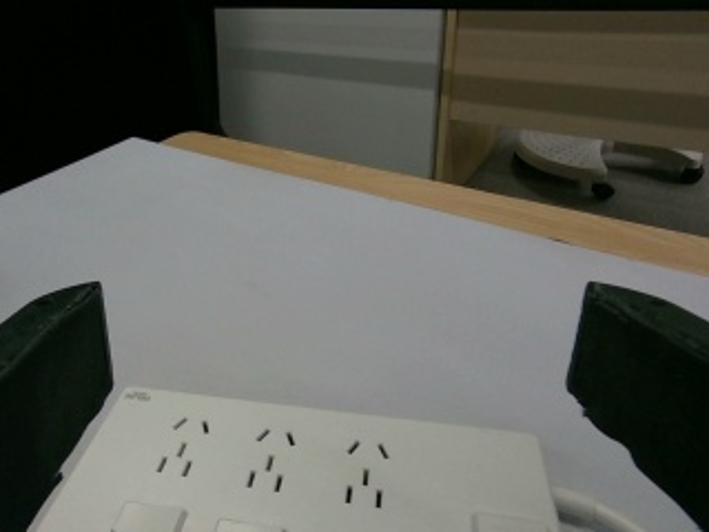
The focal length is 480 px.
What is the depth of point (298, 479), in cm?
21.3
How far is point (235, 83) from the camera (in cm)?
182.2
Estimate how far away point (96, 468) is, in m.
0.226
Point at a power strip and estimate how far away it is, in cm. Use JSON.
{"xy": [198, 464], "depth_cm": 22.3}
